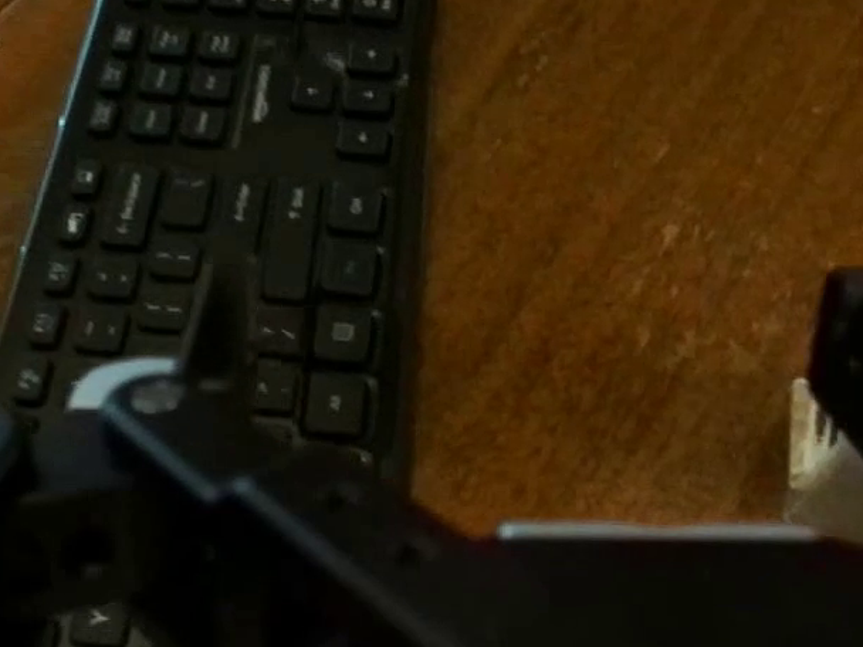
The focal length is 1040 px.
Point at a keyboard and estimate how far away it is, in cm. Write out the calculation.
Pixel: (242, 146)
Edges: (60, 131), (423, 189)
Apparent size = sqrt((423 - 60)^2 + (189 - 131)^2) = 368 px
Actual size: about 13.3 cm
Depth = focal length * actual size / apparent size = 1040 * 13.3 / 368 = 37.6 cm
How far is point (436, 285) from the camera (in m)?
0.357
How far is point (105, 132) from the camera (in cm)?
37.4
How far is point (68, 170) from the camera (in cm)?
37.0
